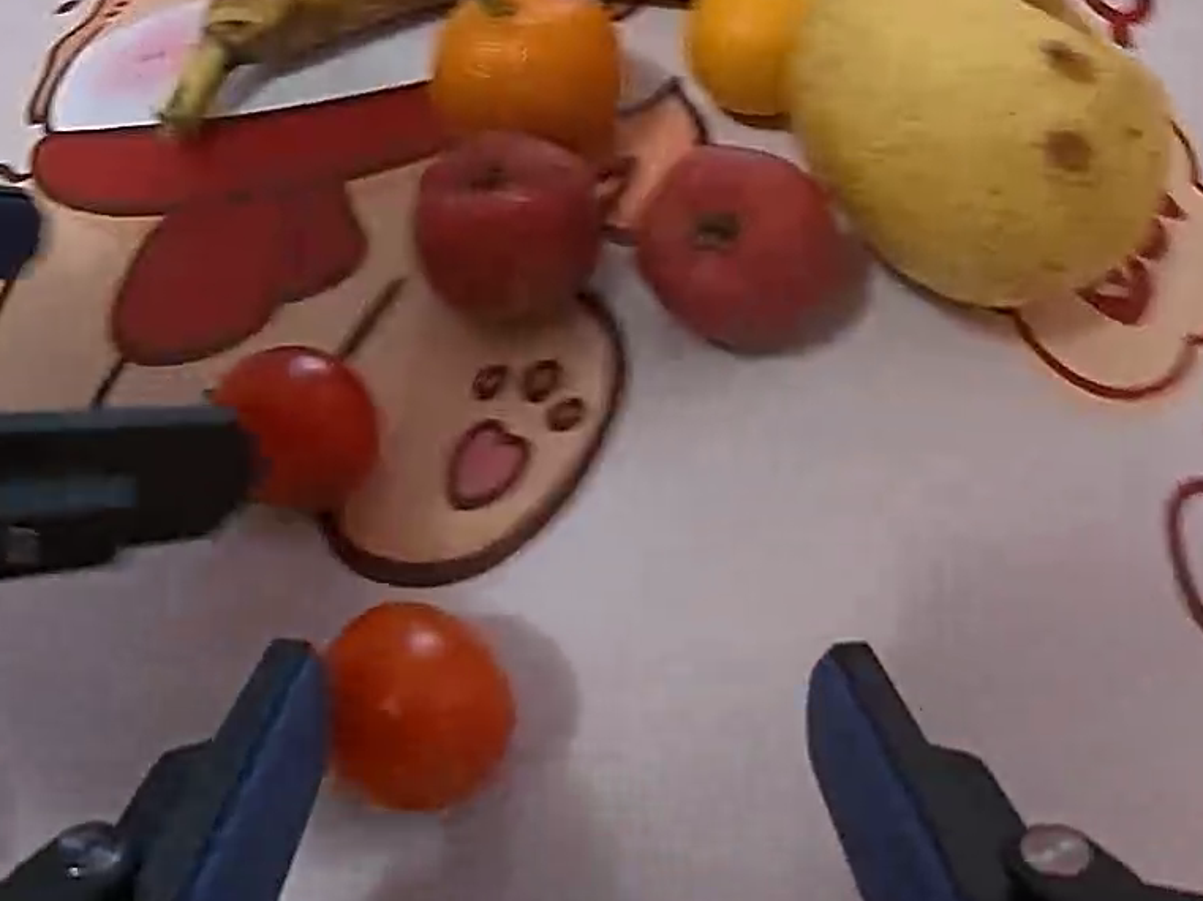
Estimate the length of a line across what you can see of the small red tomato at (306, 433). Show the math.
Actual span: about 2.8 cm
Endpoints: (270, 348), (338, 508)
Span in the image = sqrt((338 - 270)^2 + (508 - 348)^2) = 174 px
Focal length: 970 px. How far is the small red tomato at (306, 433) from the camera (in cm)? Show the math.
Depth = focal length * actual span / span in the image = 970 * 2.8 / 174 = 15.6 cm
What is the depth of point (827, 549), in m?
0.150
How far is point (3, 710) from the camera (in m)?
0.151
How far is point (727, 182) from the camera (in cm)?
15.3
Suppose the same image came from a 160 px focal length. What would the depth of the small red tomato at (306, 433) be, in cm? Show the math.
Depth = focal length * actual span / span in the image = 160 * 2.8 / 174 = 2.6 cm
